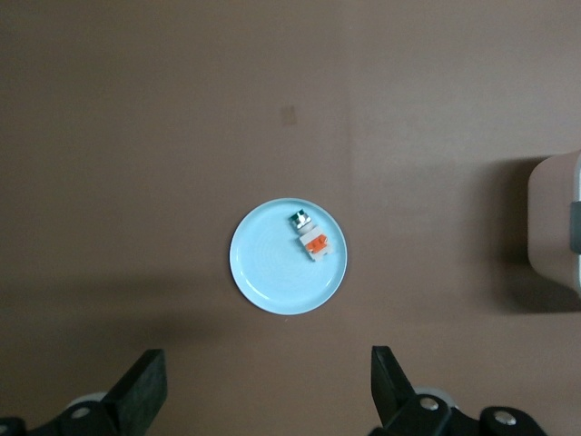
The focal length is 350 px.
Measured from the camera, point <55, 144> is 55cm away.
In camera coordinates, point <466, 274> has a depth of 57cm.
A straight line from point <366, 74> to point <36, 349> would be 70cm long.
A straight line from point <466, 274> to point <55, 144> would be 69cm long.
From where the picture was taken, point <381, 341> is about 58cm away.
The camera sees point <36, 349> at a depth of 57cm.
